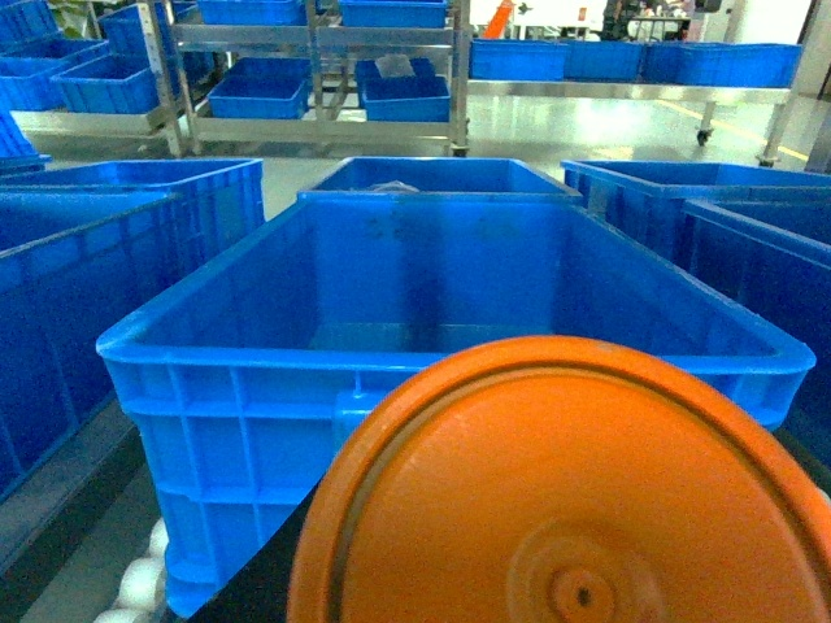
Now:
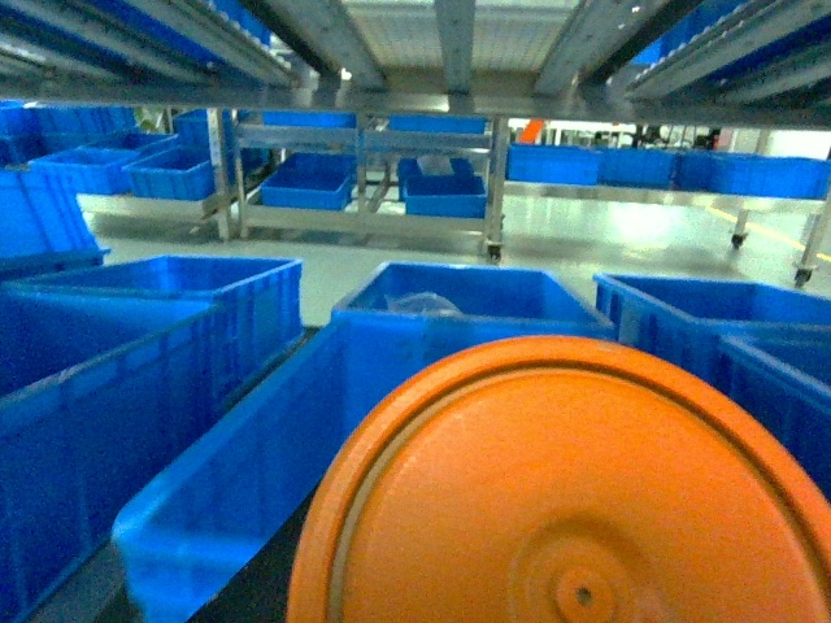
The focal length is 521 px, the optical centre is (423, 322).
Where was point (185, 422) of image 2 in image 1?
hidden
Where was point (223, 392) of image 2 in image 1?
hidden
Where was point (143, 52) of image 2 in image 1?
out of view
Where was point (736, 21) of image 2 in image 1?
out of view
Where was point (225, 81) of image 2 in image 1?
out of view
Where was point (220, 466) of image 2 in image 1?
[197, 309]
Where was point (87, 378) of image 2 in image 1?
[47, 253]
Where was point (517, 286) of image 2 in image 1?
[485, 176]
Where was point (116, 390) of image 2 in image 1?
[79, 270]
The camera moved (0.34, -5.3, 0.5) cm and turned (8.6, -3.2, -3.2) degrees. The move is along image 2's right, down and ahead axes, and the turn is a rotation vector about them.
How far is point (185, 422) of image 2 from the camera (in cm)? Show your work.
Same point in image 1: hidden, so can't triangulate
Depth by eye ≈ 59.0 cm
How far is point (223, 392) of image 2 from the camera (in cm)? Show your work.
Same point in image 1: hidden, so can't triangulate
Depth by eye ≈ 73.2 cm
